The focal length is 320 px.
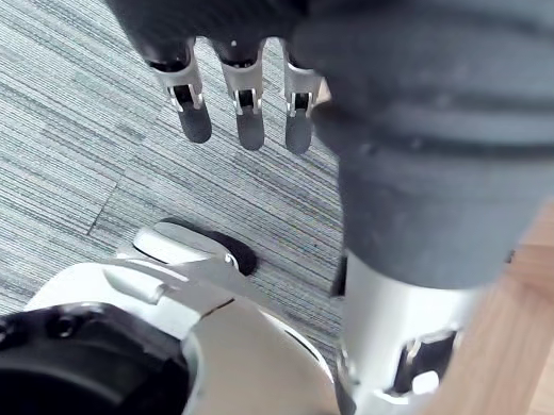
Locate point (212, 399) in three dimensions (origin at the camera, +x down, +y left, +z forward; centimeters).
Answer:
(4.5, 1.5, 7.7)

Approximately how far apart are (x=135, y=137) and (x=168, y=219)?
15.6 centimetres

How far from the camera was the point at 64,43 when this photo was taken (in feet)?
1.85

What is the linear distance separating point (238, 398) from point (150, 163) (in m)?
0.56

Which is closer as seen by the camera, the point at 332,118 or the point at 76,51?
the point at 332,118

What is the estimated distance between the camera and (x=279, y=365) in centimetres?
10.1

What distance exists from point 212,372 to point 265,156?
0.57 meters

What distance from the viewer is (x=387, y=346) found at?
6.1 centimetres

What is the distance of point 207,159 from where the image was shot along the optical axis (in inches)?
24.01

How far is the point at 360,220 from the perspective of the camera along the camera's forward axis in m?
0.05

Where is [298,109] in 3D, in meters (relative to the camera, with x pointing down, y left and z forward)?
(-0.049, -0.011, 0.159)

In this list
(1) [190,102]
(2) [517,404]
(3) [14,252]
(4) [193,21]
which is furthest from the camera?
(2) [517,404]

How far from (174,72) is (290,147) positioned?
9.1 cm

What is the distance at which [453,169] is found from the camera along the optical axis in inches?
1.56

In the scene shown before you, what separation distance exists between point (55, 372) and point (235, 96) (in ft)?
0.45

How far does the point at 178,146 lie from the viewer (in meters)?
0.60

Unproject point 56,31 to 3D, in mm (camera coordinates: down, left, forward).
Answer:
(-299, 371, 562)

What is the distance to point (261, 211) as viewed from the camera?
2.060 ft

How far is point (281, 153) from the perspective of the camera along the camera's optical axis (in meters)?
0.64

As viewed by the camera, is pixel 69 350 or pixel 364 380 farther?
pixel 69 350

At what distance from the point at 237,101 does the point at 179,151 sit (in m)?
0.46

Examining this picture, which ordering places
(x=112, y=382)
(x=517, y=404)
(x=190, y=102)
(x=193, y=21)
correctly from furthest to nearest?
(x=517, y=404)
(x=190, y=102)
(x=112, y=382)
(x=193, y=21)

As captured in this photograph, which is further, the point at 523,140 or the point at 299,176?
the point at 299,176
